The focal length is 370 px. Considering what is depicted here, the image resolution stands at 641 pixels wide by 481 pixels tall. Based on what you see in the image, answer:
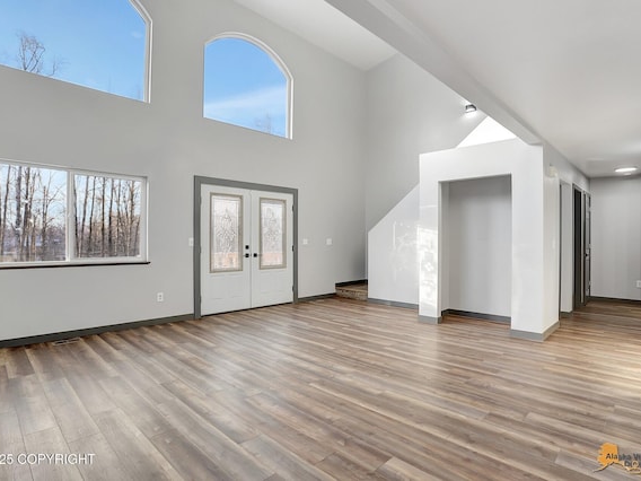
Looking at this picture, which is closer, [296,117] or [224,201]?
[224,201]

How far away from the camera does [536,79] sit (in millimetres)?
2703

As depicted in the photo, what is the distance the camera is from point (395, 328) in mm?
5127

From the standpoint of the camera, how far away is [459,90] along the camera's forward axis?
9.17 feet

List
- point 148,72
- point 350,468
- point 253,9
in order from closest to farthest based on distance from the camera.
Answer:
point 350,468, point 148,72, point 253,9

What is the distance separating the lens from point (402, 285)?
664cm

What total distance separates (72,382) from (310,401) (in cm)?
212

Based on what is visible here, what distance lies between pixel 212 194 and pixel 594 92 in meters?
5.12

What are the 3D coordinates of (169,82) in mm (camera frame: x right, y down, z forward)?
(-2244, -2354, 5573)

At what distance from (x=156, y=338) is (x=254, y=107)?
4.35 meters

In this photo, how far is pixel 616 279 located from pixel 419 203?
4.52 metres

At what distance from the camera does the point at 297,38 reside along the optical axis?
7.43m

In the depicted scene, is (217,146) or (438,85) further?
(438,85)

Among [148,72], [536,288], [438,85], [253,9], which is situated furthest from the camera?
[438,85]

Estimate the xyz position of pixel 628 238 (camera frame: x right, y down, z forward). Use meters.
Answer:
(5.99, -0.03, 6.94)

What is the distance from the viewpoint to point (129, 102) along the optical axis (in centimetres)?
516

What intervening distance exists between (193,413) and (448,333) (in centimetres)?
336

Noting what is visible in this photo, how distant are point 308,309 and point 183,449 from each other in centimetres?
444

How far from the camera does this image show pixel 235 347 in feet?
14.1

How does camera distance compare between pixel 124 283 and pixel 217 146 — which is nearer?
pixel 124 283

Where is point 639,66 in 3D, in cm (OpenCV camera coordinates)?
(225, -123, 252)

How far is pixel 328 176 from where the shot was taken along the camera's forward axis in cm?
801

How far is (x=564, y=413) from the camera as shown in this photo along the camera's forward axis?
8.31ft
